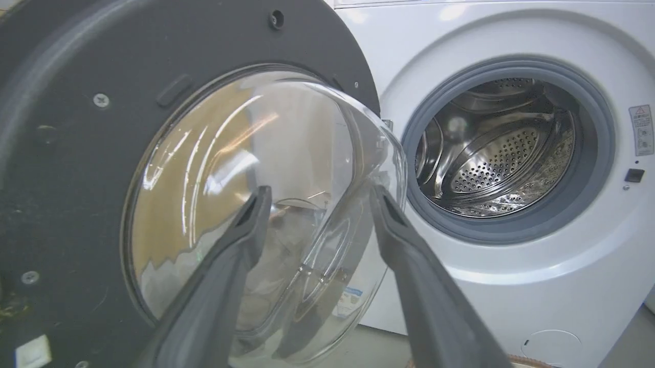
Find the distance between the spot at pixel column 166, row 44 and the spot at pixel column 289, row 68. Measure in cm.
9.7 cm

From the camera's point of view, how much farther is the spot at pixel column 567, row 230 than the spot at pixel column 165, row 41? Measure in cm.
28.3 cm

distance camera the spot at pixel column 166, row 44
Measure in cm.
14.6 cm

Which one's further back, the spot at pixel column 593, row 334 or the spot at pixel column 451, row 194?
the spot at pixel column 451, row 194

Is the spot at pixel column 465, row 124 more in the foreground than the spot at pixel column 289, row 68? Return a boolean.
false

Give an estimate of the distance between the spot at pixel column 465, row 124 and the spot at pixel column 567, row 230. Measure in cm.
41.3 cm

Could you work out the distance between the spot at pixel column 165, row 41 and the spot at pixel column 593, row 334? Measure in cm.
81.7 cm

